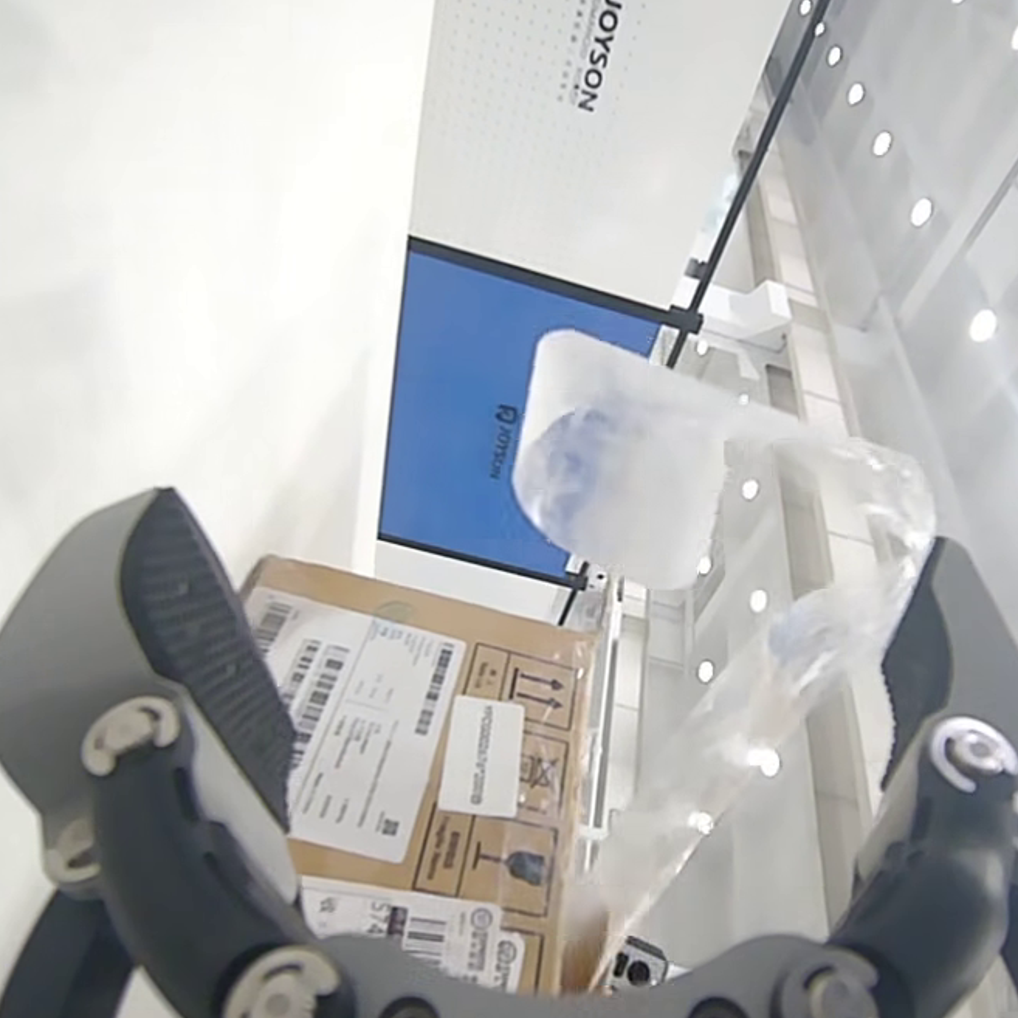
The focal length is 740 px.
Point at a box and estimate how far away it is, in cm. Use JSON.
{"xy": [436, 789], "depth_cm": 27.5}
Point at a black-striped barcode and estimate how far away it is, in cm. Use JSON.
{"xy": [333, 659], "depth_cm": 30.1}
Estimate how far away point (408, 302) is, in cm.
261.2
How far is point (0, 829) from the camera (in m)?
0.180
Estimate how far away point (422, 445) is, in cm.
305.6
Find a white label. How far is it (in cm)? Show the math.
Pixel: (484, 733)
Edges: (476, 814), (491, 700)
Span in pixels = √((491 − 476)² + (814 − 700)²) = 115 px
True span ≈ 4.6 cm
Distance from the camera = focal length × true span / span in pixels = 740 × 4.6 / 115 = 29.6 cm
